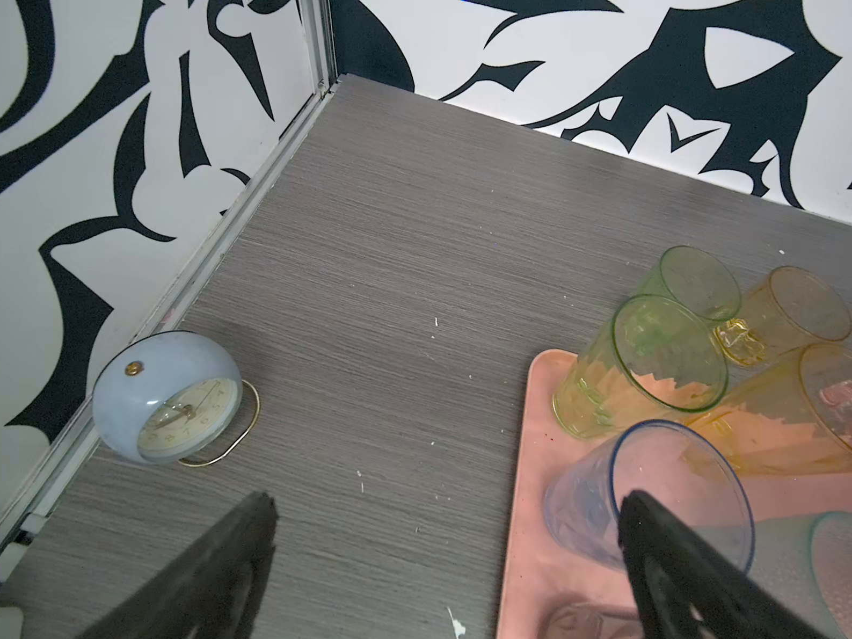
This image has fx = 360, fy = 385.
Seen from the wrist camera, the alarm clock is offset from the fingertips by 18.3 centimeters left.
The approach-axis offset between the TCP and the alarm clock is 13.2 centimeters.
